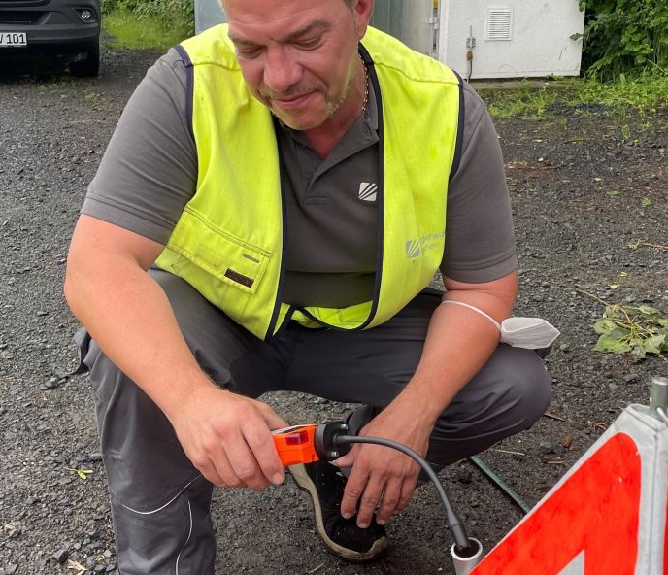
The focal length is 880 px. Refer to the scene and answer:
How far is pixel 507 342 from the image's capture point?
2111mm

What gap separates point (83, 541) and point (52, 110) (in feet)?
19.1

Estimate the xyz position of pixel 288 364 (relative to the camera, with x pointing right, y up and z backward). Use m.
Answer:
(-0.11, -0.20, -2.23)

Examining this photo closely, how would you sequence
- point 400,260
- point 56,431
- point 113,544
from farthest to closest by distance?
point 56,431 > point 113,544 > point 400,260

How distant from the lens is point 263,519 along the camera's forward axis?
2554 millimetres

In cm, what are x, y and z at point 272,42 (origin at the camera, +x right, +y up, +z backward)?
(-12, 48, -175)

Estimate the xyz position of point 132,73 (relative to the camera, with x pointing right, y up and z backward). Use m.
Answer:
(-2.12, 2.26, -9.32)

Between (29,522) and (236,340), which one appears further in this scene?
(29,522)

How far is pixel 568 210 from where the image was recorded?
4.97 m

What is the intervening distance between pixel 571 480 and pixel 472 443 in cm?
95

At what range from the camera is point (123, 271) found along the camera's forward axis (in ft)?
5.82

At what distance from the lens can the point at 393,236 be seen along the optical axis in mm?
1955

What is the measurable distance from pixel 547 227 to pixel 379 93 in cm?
289

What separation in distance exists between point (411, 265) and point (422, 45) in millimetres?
6665

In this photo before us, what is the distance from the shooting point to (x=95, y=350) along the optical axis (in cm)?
190

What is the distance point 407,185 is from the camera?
6.48 ft

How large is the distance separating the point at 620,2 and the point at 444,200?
6.68 meters

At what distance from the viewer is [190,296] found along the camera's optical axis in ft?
6.56

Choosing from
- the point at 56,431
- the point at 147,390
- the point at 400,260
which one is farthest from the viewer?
the point at 56,431

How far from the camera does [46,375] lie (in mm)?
3301

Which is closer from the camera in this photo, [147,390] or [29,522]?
[147,390]

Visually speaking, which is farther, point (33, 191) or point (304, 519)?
point (33, 191)

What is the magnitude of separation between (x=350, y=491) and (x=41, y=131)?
5766 millimetres
